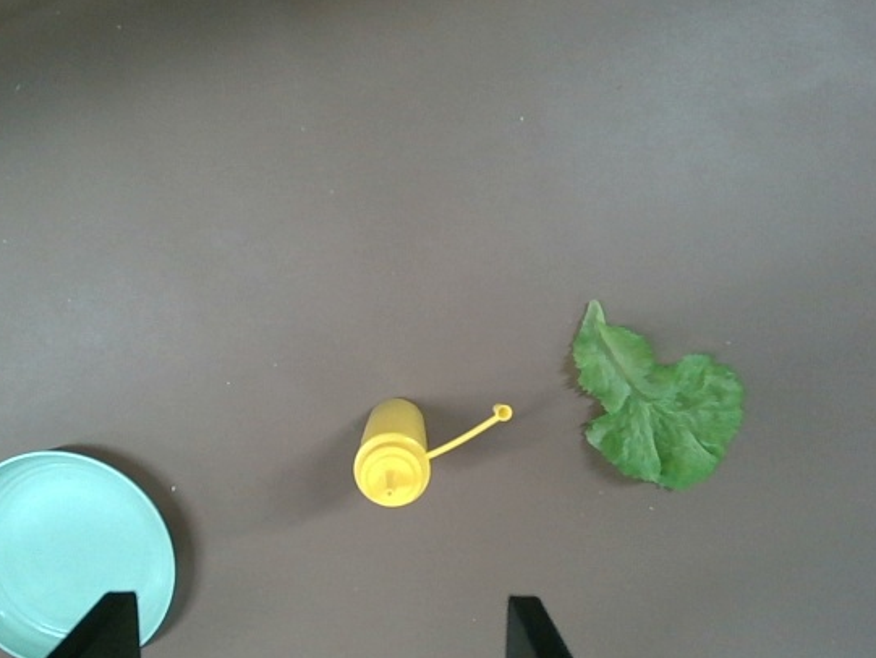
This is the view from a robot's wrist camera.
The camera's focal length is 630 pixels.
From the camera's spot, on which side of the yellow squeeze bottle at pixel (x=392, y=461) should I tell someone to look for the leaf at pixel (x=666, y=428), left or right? right
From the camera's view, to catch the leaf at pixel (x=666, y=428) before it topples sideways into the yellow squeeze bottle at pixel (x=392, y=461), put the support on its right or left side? left
